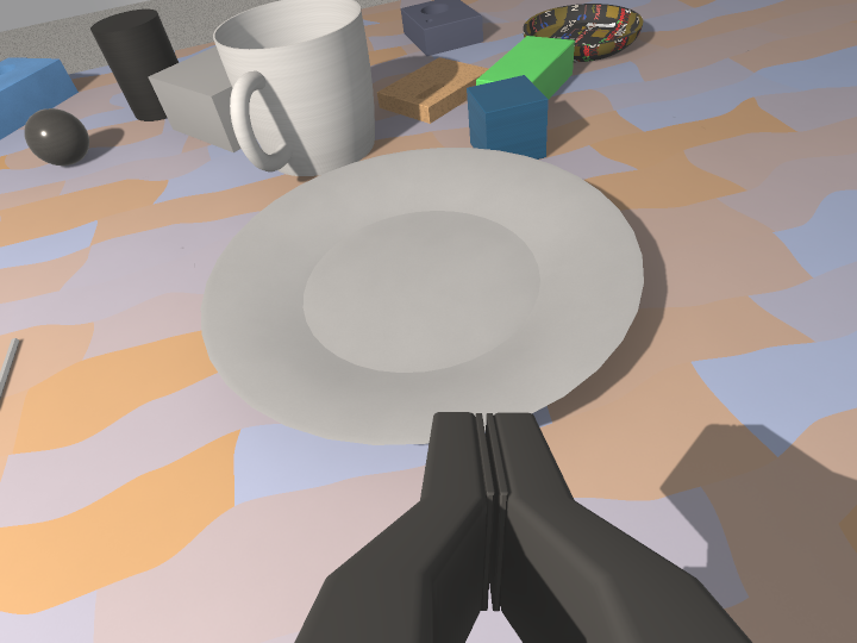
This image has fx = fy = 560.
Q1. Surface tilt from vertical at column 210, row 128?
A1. Approximately 0 degrees.

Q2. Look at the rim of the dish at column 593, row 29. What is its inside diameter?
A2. Approximately 8.9 cm.

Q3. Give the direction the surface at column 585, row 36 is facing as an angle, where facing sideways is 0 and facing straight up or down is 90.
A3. Approximately 90 degrees.

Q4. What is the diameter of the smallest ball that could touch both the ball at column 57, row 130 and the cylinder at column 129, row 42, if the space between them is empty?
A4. Approximately 4.8 cm.

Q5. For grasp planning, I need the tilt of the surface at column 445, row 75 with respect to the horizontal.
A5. Approximately 0 degrees.

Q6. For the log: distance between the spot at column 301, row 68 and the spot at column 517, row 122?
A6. Approximately 12.6 cm.

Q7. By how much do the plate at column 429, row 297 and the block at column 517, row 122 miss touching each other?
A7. Approximately 0.6 cm.

